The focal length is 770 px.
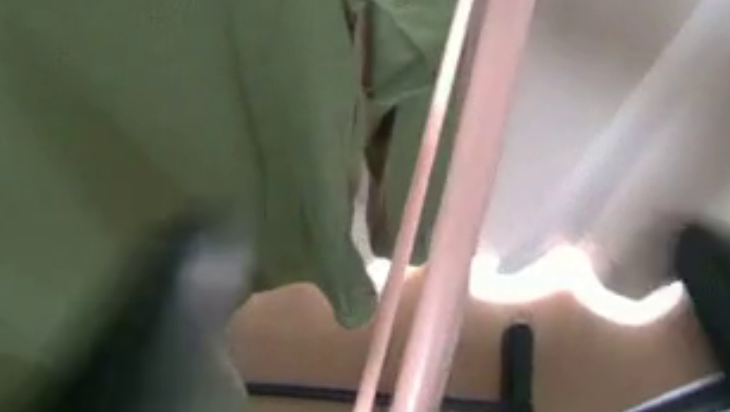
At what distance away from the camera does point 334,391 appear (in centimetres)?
101.1

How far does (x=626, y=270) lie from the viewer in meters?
1.00

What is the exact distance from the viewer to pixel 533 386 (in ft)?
3.47

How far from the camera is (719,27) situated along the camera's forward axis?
0.53 metres

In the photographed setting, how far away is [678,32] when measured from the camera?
21.41 inches

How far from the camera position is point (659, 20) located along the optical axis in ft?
1.74
